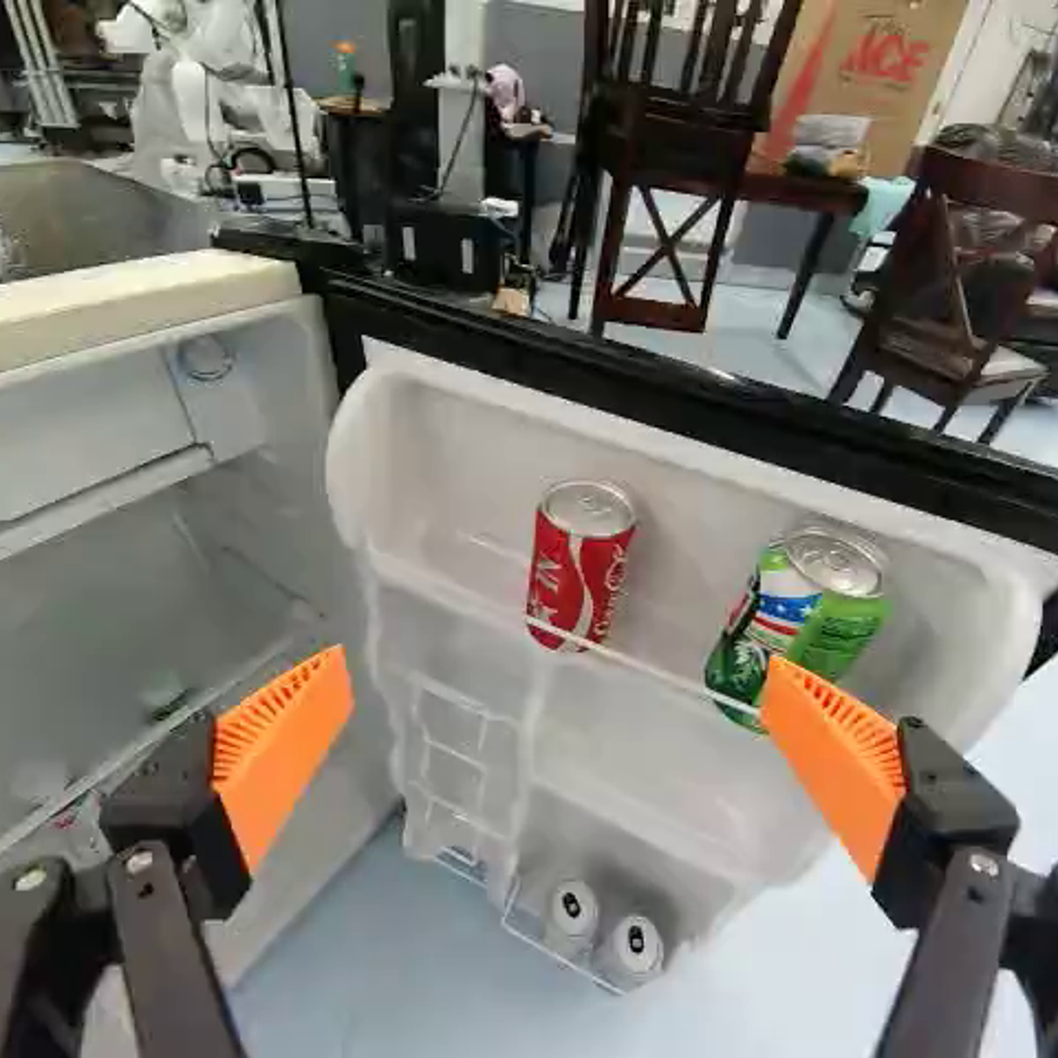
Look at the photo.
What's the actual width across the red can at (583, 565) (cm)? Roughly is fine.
5
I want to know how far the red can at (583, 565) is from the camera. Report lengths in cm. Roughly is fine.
29
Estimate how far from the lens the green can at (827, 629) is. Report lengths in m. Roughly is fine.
0.25
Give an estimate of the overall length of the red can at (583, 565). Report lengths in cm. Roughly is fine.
9
